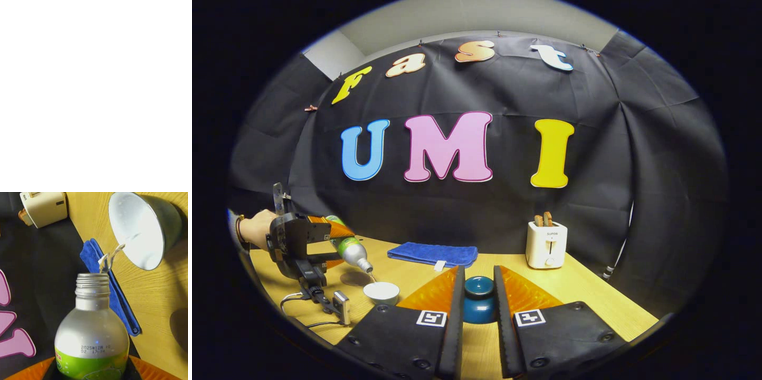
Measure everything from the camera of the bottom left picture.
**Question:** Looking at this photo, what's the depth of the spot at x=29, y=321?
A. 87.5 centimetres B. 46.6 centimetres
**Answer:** B. 46.6 centimetres

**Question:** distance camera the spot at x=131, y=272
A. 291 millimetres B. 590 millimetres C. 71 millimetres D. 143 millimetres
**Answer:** A. 291 millimetres

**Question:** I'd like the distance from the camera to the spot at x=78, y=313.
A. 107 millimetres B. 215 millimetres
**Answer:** A. 107 millimetres

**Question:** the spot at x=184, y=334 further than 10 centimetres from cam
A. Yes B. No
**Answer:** A. Yes

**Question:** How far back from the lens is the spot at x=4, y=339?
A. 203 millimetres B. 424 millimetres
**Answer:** B. 424 millimetres

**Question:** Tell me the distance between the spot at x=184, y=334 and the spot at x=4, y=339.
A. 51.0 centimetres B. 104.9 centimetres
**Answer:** A. 51.0 centimetres

